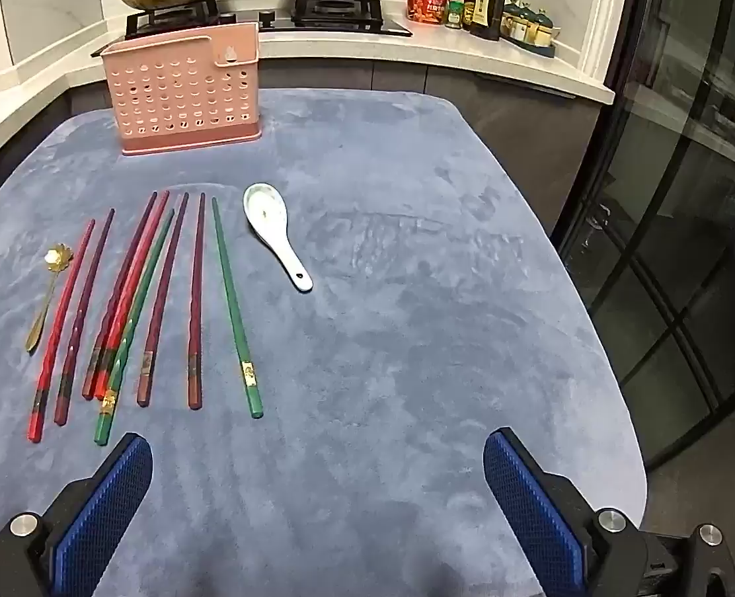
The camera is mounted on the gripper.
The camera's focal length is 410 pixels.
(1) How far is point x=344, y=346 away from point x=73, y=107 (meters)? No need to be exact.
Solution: Best guess: 0.88 meters.
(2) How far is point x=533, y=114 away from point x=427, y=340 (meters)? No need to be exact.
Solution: Best guess: 0.87 meters.
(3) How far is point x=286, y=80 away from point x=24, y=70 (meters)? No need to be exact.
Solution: Best guess: 0.63 meters.
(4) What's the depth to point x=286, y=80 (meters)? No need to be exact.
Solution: I'd say 0.77 meters.
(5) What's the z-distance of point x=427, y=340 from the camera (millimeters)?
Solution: 292 millimeters.
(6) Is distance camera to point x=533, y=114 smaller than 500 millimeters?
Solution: no
